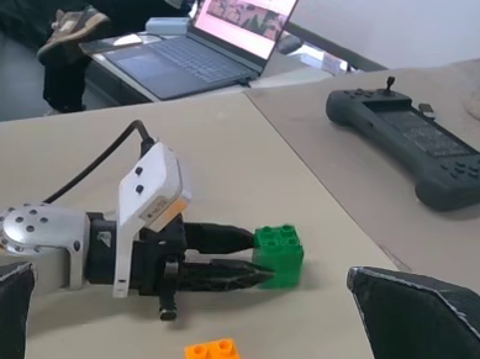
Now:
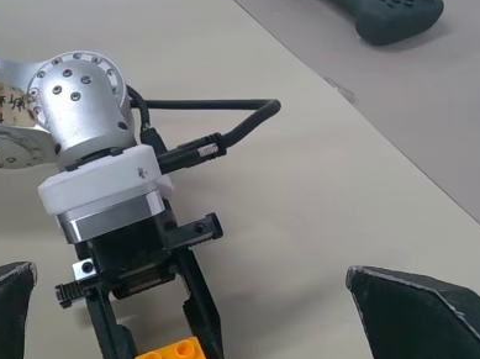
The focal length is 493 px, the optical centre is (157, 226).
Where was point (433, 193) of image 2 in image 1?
out of view
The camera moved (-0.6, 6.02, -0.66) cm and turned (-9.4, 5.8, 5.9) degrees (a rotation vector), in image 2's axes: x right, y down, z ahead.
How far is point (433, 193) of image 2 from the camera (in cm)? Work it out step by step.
Match in image 1: out of view, so can't triangulate
Estimated depth ≈ 33.7 cm
